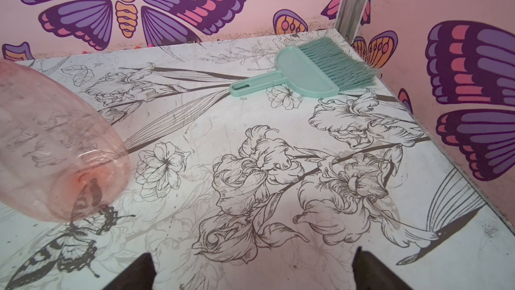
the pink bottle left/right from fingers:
145 mm left.
